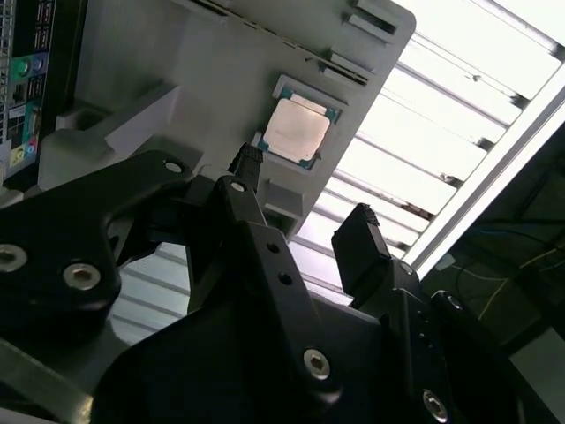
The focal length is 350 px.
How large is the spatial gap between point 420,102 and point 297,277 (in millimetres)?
245

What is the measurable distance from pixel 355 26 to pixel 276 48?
0.058 meters

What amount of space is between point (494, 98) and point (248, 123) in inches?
7.81

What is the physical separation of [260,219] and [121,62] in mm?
228

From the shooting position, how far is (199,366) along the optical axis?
0.063 meters

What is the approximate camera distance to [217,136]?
11.40 inches

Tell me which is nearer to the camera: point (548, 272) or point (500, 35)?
point (500, 35)

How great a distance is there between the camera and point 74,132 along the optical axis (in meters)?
0.161

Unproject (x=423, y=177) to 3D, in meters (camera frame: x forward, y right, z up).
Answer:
(0.312, 0.127, 0.029)

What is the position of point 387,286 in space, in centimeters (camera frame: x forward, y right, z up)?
(11.1, 3.4, -2.5)

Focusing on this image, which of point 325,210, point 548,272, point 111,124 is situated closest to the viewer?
point 111,124

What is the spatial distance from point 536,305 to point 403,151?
1.298 metres

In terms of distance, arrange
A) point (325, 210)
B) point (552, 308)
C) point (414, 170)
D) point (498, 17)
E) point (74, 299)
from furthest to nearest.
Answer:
point (552, 308) > point (325, 210) > point (414, 170) > point (498, 17) > point (74, 299)

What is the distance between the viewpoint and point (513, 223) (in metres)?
1.208

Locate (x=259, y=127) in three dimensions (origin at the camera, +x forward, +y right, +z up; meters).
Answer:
(0.285, -0.018, 0.067)

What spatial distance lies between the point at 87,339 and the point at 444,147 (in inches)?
11.92

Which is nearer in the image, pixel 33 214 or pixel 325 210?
pixel 33 214

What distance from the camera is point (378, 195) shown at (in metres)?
0.322

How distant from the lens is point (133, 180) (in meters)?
0.094

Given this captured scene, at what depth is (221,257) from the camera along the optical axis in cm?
9.7

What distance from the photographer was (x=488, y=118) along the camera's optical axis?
285 mm

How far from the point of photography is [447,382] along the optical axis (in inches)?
3.00

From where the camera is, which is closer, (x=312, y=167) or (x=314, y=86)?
(x=314, y=86)
